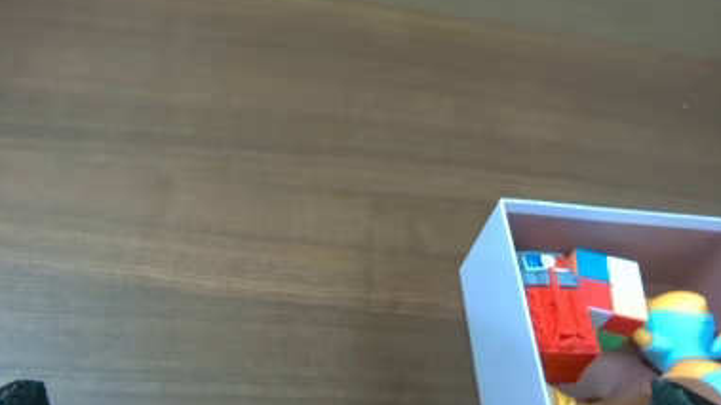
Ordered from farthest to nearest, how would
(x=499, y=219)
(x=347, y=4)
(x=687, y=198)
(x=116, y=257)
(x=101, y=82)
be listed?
(x=347, y=4) → (x=687, y=198) → (x=101, y=82) → (x=116, y=257) → (x=499, y=219)

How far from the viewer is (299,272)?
1.497 ft

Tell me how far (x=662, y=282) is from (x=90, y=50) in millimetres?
537

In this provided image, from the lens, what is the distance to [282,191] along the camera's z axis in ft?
1.643

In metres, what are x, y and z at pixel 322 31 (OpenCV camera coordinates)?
(-0.040, -0.178, 0.640)

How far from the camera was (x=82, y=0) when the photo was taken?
0.605m

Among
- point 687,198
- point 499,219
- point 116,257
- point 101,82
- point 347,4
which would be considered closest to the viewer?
point 499,219

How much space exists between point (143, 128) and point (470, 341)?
0.315m

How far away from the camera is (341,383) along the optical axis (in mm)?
410

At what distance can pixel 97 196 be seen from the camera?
46.4 cm

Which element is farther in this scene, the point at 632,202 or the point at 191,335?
the point at 632,202

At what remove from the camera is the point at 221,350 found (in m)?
0.408

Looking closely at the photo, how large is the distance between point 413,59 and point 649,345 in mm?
350

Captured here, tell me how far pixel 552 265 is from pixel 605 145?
0.251m

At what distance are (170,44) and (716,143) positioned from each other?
56.2cm

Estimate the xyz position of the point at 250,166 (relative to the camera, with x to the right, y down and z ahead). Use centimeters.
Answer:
(-9.1, -3.0, 51.1)

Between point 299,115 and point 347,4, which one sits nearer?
point 299,115

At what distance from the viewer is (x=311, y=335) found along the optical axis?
0.427 m

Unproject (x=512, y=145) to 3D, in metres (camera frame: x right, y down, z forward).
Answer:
(0.143, -0.054, 0.586)

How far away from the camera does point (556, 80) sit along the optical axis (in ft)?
2.167

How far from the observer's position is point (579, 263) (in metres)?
0.444

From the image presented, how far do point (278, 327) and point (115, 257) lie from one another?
5.02 inches

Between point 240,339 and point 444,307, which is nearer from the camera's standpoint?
point 240,339
